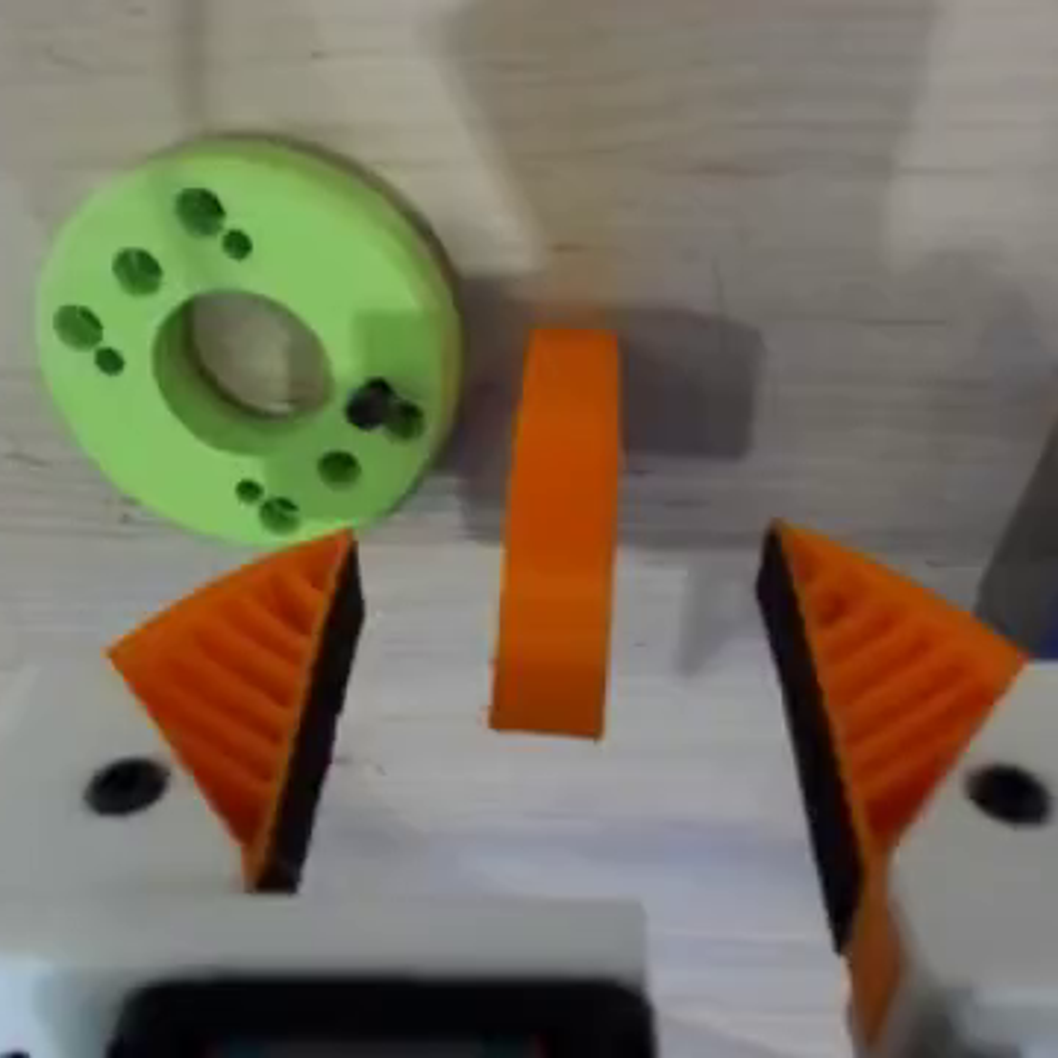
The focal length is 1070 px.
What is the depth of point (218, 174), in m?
0.21
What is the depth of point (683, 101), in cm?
21.2
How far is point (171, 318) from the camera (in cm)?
22.4
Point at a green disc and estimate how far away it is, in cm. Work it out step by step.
Pixel: (239, 216)
Endpoints: (39, 342), (459, 342)
Size in pixels = 459 - 39 = 420 px
True size ≈ 8.8 cm
Distance = focal length × true size / size in pixels = 1070 × 8.8 / 420 = 22.4 cm
